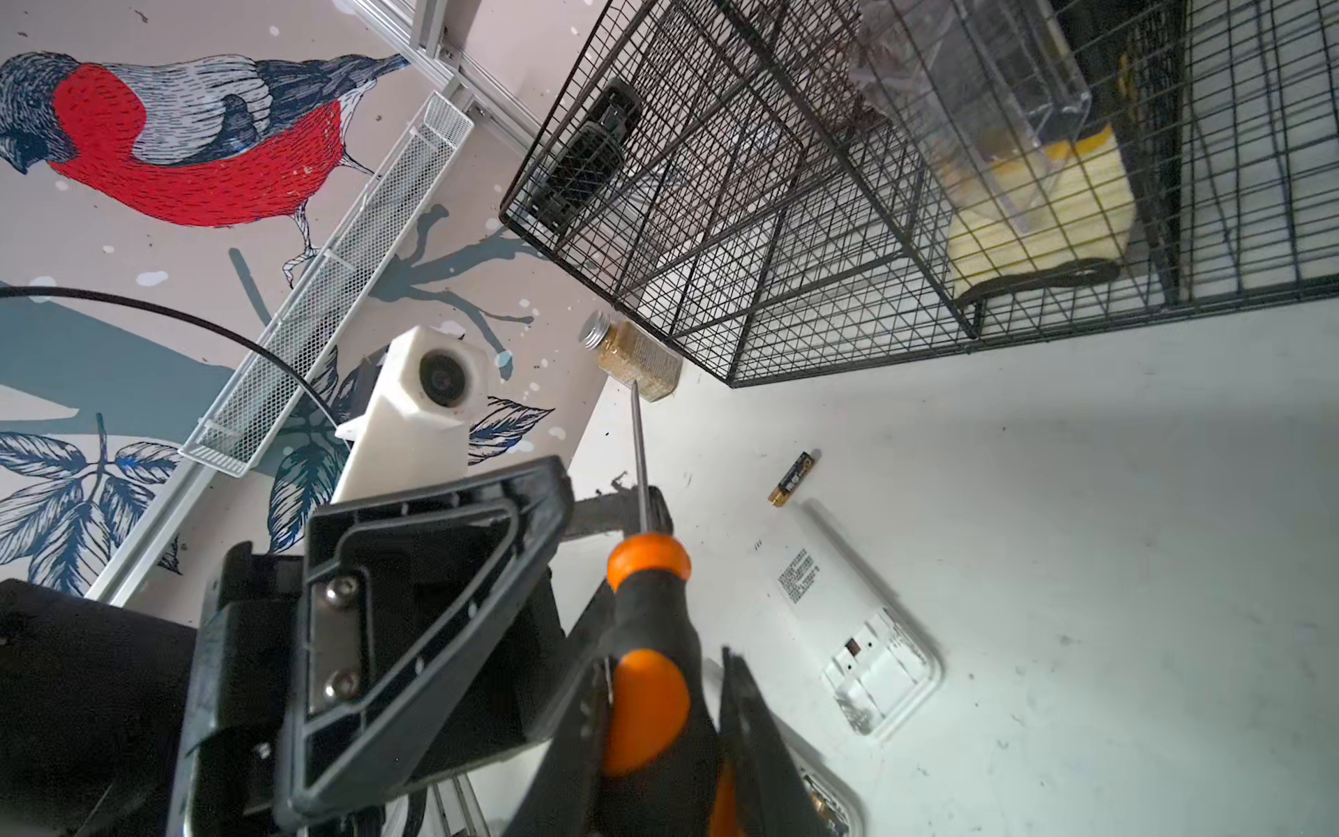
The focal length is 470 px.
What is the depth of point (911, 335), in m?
0.324
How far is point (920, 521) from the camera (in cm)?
26.6
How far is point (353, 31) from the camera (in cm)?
60.0
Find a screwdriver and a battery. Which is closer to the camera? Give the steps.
Screwdriver: pixel (662, 754), depth ~ 6.8 cm
Battery: pixel (802, 466), depth ~ 33.9 cm
Comparison: 6.8 < 33.9
Closer to the camera: screwdriver
